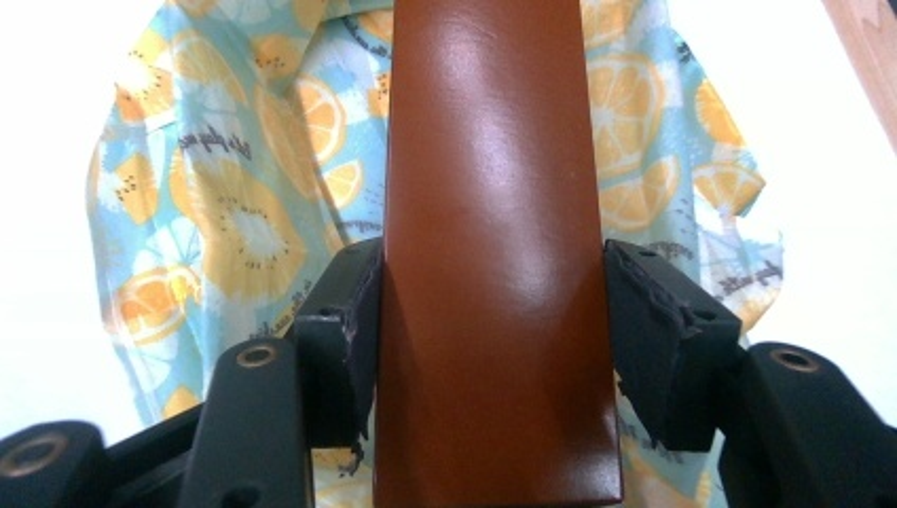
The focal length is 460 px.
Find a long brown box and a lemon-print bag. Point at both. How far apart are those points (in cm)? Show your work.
Long brown box: pixel (496, 413), depth ≈ 8.6 cm
Lemon-print bag: pixel (238, 164), depth ≈ 14.8 cm
Offset in the image plane ≈ 9.6 cm
Depth offset = 14.8 − 8.6 = 6.2 cm
Distance = √(offset in the image plane² + depth offset²) = √(9.6² + 6.2²) = 11.4 cm
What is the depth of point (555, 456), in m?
0.084
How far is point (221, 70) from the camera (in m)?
0.151
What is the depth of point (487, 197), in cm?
9.7
